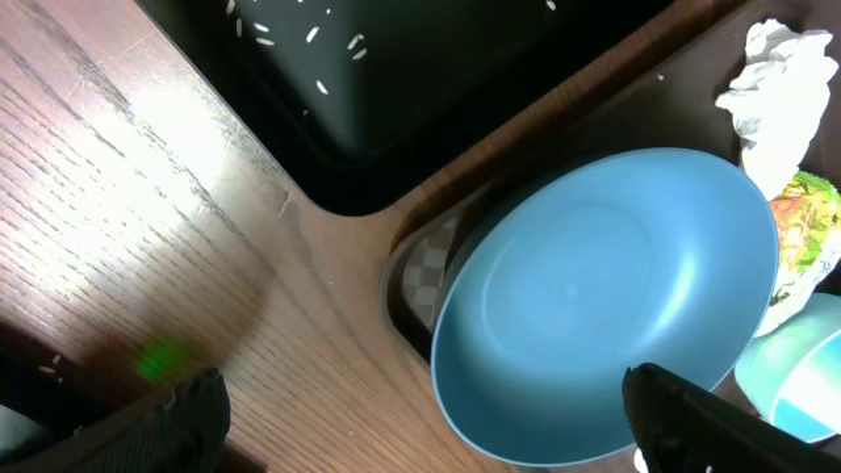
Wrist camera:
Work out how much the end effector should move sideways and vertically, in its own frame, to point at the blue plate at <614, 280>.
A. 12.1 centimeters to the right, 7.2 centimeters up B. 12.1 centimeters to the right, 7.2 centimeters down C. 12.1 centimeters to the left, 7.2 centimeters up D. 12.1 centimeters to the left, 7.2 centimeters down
B

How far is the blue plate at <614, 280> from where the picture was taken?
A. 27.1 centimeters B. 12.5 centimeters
A

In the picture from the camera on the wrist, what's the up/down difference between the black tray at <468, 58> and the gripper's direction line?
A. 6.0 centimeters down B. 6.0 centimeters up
B

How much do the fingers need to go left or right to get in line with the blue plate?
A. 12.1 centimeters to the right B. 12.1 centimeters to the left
A

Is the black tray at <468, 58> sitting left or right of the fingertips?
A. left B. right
B

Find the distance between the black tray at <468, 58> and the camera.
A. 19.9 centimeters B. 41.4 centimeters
A

